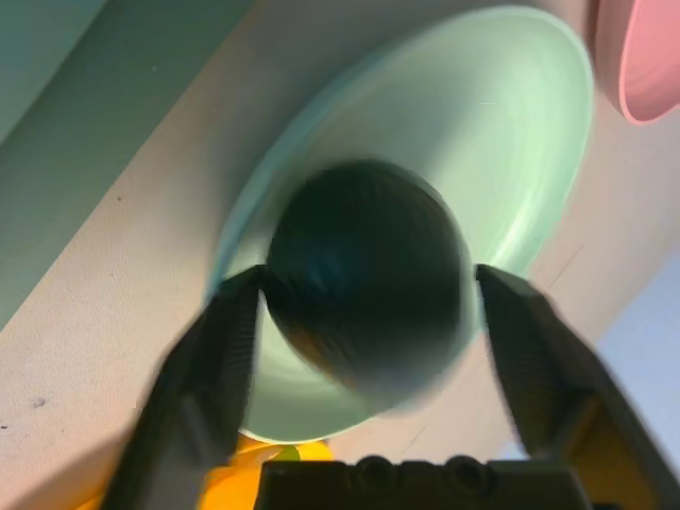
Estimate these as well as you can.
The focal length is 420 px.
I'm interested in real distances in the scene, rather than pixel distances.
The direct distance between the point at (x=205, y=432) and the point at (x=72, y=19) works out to 8.2 cm.
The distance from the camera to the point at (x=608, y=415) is 7.6 cm.
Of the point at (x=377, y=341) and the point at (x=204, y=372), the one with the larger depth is the point at (x=377, y=341).
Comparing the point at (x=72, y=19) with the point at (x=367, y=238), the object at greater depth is the point at (x=367, y=238).
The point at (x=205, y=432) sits 8.6 cm from the camera.
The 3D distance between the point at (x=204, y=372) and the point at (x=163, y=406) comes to 1.0 cm.
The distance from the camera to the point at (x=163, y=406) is 7.8 cm.
